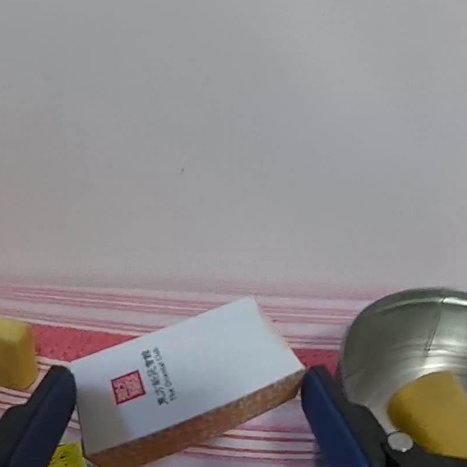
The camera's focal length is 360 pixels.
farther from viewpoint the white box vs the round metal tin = round metal tin
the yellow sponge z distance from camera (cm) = 14.8
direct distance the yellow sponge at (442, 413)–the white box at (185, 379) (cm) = 15.0
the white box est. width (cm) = 4.0
